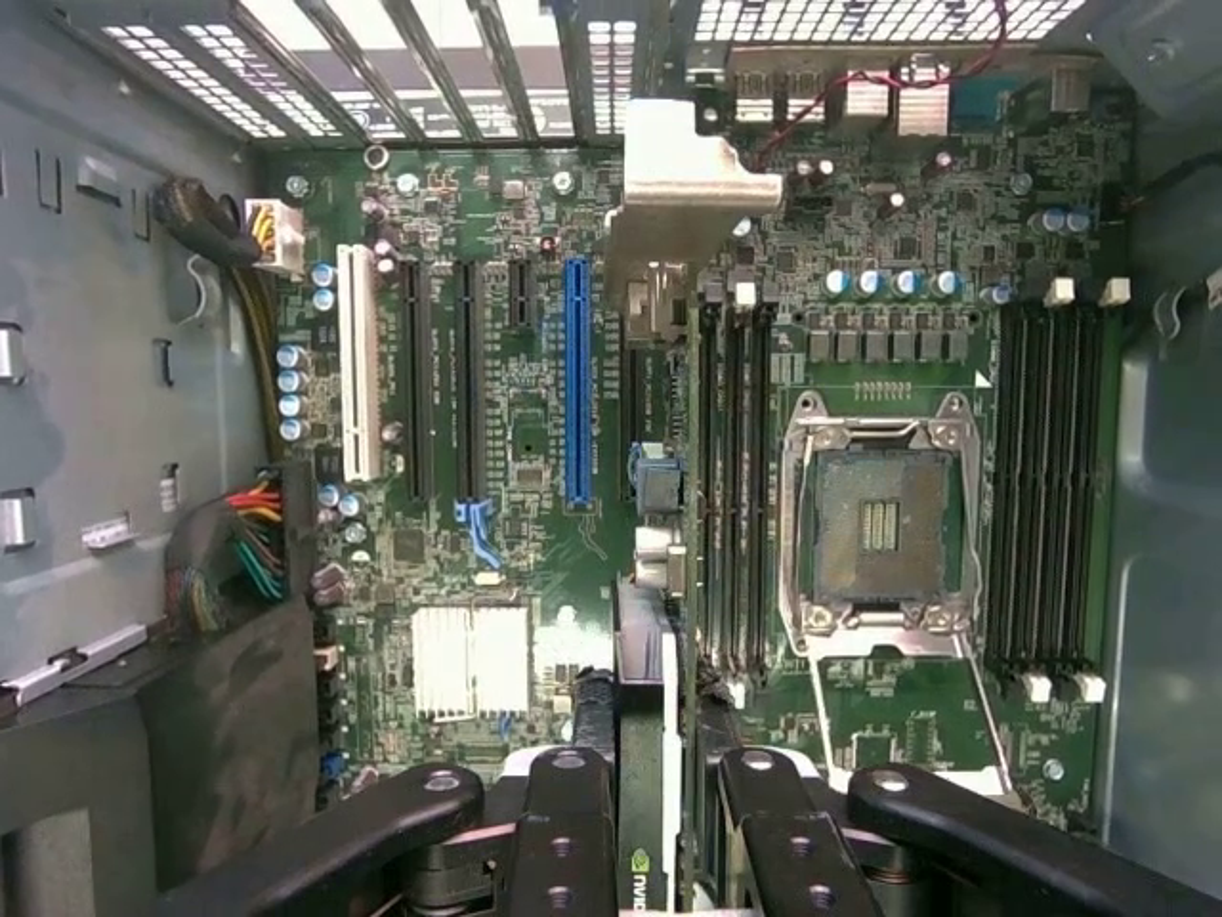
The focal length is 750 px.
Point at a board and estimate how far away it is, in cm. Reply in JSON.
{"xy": [499, 518], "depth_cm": 29.2}
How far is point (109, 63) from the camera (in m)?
0.202
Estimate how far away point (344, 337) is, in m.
0.276
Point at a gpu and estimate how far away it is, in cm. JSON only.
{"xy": [648, 660], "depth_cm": 13.8}
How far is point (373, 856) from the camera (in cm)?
8.4
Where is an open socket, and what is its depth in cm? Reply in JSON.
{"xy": [877, 522], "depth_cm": 28.9}
